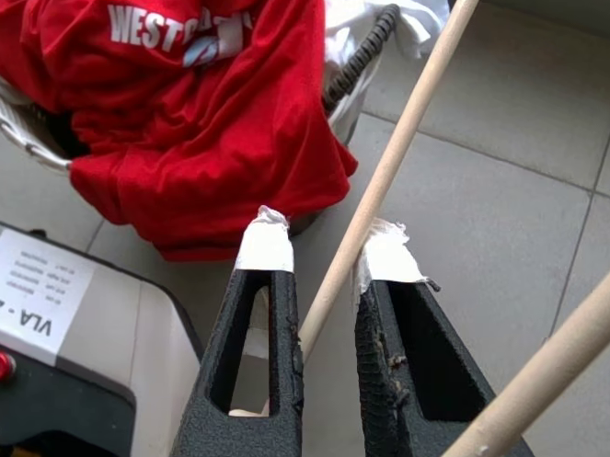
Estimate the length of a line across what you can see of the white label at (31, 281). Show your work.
Real span ≈ 9.7 cm
Edges: (4, 345), (48, 243)
Span in the image = √((48 − 4)² + (345 − 243)²) = 111 px
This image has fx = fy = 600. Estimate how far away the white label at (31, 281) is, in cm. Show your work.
Depth = focal length × real span / span in the image = 600 × 9.7 / 111 = 52.4 cm
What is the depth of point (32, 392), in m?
0.520
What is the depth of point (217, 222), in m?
0.472
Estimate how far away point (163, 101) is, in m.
0.454
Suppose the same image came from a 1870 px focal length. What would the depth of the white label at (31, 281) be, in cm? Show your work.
Depth = focal length × real span / span in the image = 1870 × 9.7 / 111 = 163.4 cm
